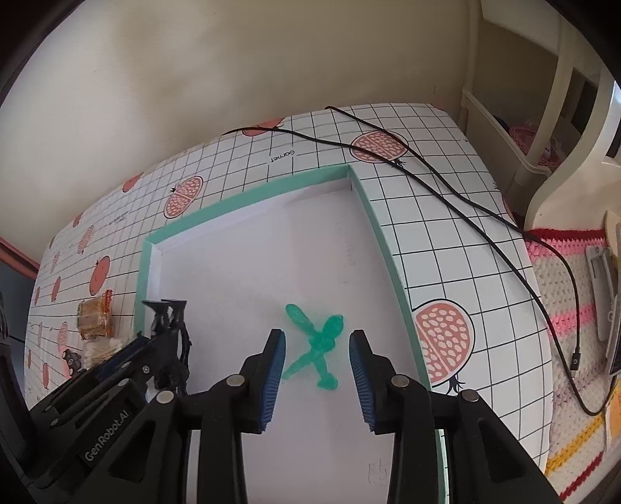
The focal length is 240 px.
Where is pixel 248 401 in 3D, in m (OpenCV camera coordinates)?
(-0.022, 0.042, 0.069)

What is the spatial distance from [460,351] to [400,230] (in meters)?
0.111

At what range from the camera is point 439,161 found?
215 mm

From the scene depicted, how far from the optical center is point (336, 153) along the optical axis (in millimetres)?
245

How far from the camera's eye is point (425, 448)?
0.146ft

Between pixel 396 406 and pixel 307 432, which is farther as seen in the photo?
pixel 307 432

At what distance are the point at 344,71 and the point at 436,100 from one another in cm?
17.7

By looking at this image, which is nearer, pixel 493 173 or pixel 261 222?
pixel 261 222

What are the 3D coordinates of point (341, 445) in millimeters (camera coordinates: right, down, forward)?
(19, 120, 135)

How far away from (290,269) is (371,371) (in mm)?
127

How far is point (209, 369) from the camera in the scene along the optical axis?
6.89 inches

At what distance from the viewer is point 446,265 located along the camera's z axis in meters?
0.173

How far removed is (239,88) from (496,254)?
0.438 meters

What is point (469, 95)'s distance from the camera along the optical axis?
251mm

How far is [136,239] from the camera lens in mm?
270

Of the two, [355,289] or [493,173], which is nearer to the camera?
[355,289]

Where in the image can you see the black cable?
[448, 186]

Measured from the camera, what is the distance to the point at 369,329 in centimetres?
16.4
